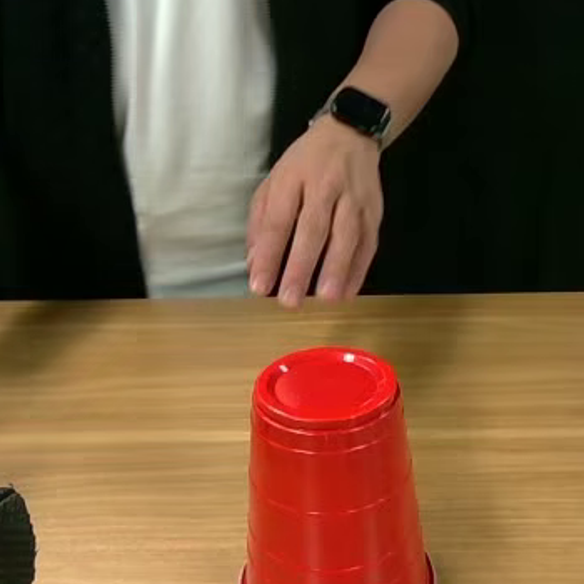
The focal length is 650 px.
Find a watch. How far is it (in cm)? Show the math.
Location: (352, 105)
Edges: (326, 104), (390, 122)
Size in pixels = sqrt((390 - 326)^2 + (122 - 104)^2) = 66 px
Physical size ≈ 4.8 cm
Depth = focal length * physical size / size in pixels = 650 * 4.8 / 66 = 47.3 cm
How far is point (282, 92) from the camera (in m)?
0.624
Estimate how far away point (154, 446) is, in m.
0.424
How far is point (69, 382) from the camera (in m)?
0.505
